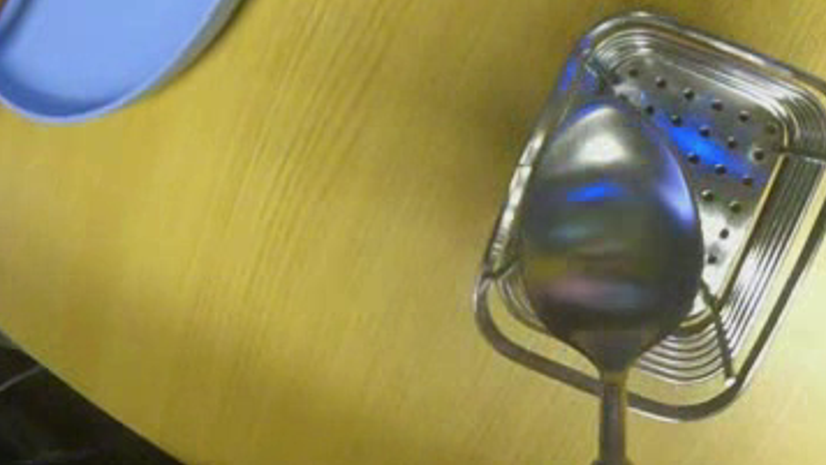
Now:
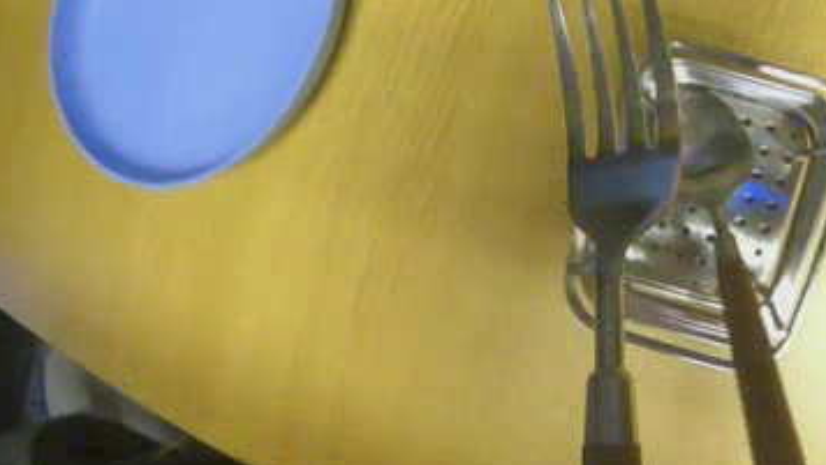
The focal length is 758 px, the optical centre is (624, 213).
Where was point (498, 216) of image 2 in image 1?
[419, 180]
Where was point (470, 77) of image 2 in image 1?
[403, 25]
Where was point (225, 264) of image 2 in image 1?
[120, 216]
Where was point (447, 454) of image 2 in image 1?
[342, 445]
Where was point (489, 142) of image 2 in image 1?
[416, 102]
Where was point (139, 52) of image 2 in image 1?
out of view
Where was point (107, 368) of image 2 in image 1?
out of view
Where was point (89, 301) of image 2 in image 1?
out of view
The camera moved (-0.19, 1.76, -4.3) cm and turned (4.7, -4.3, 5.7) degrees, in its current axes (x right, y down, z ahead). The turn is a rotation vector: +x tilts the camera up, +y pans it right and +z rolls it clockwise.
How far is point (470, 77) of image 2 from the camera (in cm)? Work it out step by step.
In image 1: (403, 25)
Lens distortion: too large to triangulate
Estimated depth ≈ 33.2 cm
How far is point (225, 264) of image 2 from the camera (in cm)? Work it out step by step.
In image 1: (120, 216)
Lens distortion: too large to triangulate
Estimated depth ≈ 35.4 cm
